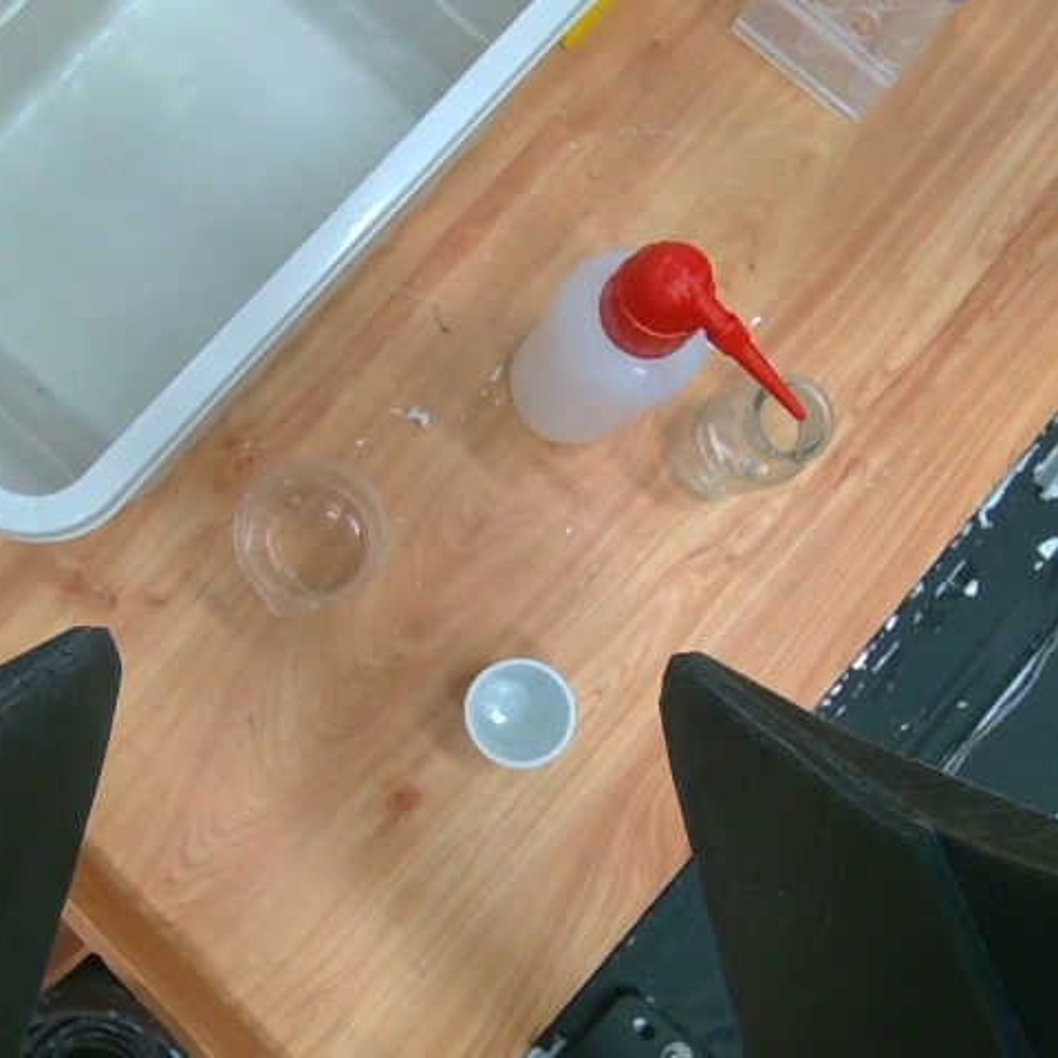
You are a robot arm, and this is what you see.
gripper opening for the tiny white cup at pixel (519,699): 5 cm
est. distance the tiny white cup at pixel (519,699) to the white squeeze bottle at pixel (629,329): 17 cm
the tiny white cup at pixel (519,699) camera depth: 41 cm
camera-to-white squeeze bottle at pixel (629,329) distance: 31 cm
